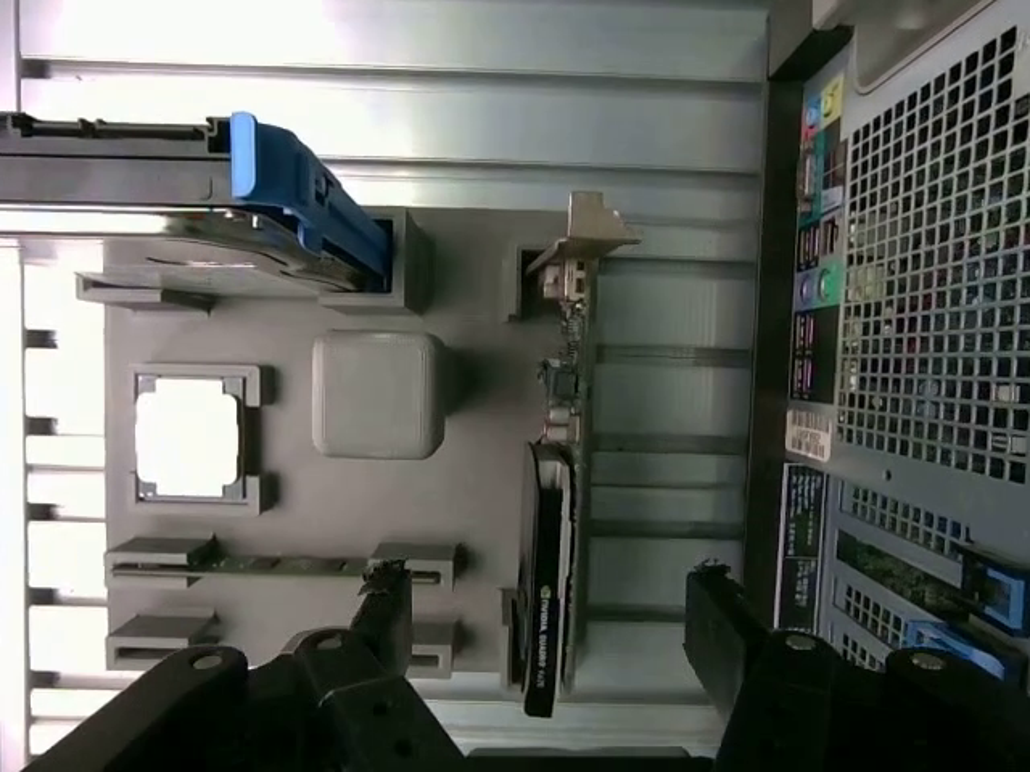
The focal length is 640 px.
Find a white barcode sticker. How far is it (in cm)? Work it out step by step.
Pixel: (810, 438)
Edge pixels: (808, 410), (808, 457)
Size in the image = 457 − 410 = 47 px
True size ≈ 1.9 cm
Depth = focal length × true size ÷ size in the image = 640 × 1.9 ÷ 47 = 25.9 cm
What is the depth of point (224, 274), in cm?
20.0
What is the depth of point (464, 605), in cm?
28.7
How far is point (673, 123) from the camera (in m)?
0.28
